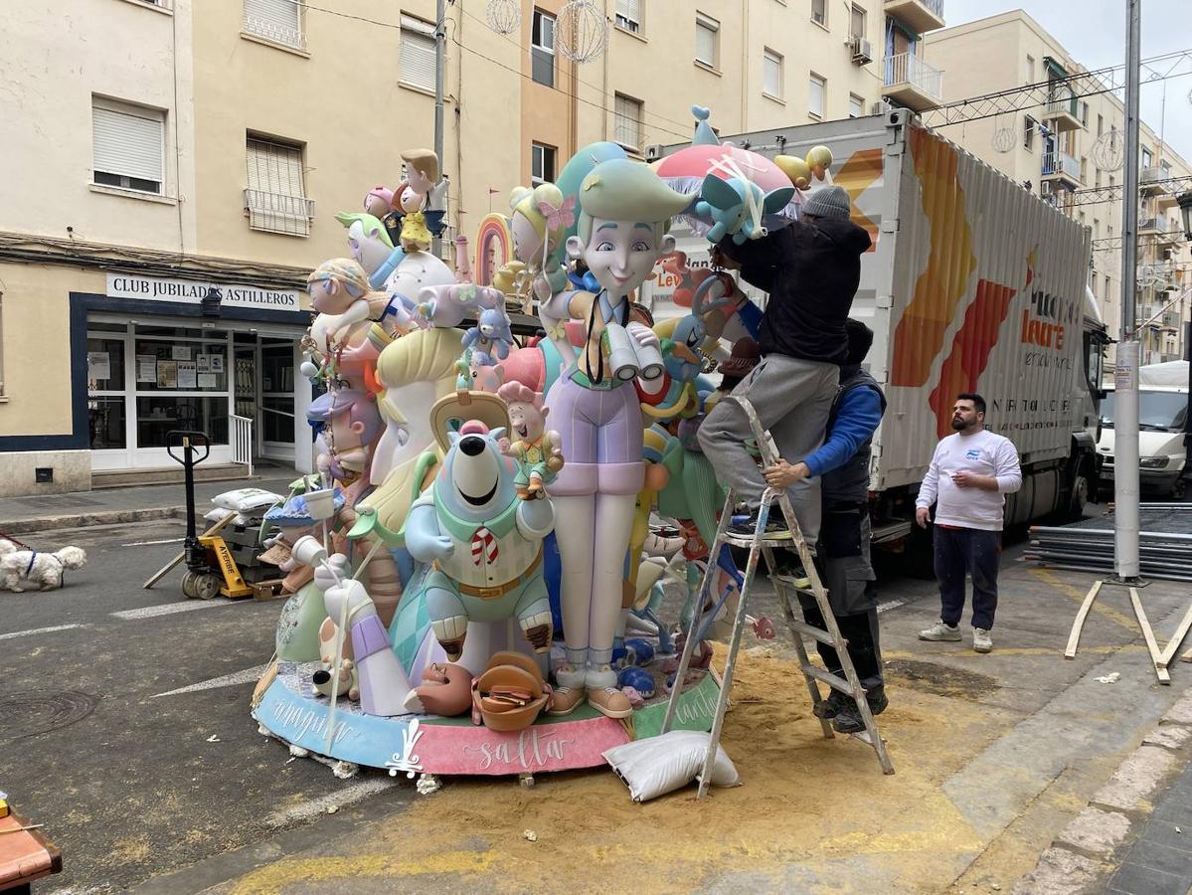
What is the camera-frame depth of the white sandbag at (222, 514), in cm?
724.2
